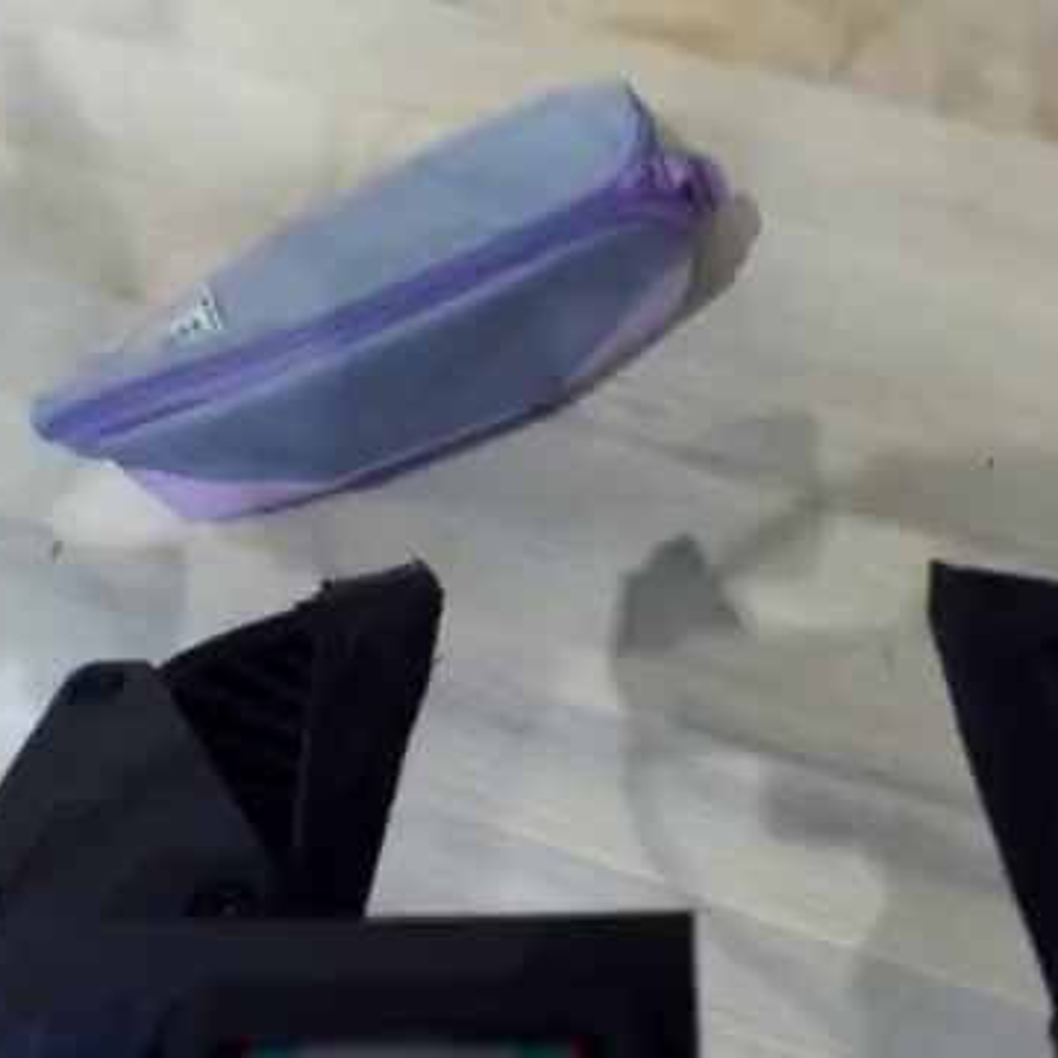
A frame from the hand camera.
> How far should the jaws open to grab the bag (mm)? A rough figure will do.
approximately 85 mm
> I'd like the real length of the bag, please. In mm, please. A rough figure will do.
approximately 197 mm
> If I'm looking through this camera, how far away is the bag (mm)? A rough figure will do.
approximately 297 mm
